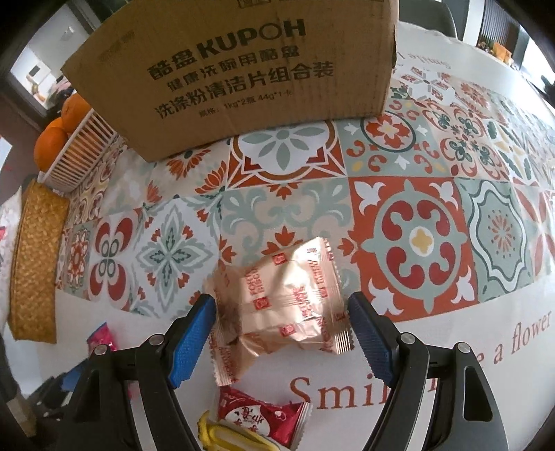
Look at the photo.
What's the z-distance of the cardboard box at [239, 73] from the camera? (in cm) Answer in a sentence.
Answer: The photo places the cardboard box at [239, 73] at a depth of 10.8 centimetres.
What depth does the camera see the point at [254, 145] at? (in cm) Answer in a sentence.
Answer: From the lens, the point at [254, 145] is about 16.7 centimetres away.
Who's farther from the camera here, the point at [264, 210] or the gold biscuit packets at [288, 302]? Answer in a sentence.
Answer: Comparing the point at [264, 210] with the gold biscuit packets at [288, 302], the object at greater depth is the point at [264, 210].
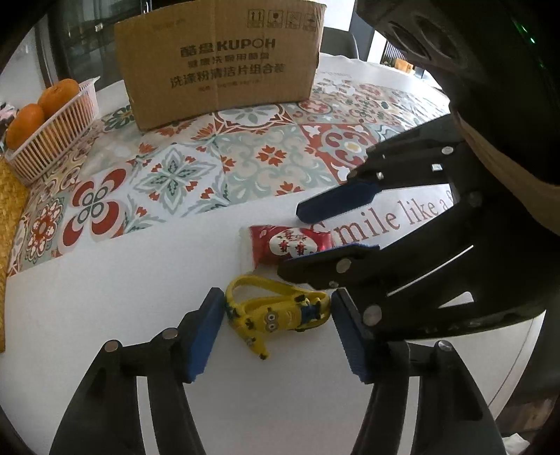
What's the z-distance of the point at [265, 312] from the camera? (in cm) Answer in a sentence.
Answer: The photo places the point at [265, 312] at a depth of 9.7 centimetres.
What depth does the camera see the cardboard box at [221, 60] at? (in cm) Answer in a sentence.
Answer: From the lens, the cardboard box at [221, 60] is about 16.7 centimetres away.
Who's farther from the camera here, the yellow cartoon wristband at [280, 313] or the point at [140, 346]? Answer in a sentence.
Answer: Comparing the yellow cartoon wristband at [280, 313] with the point at [140, 346], the object at greater depth is the yellow cartoon wristband at [280, 313].
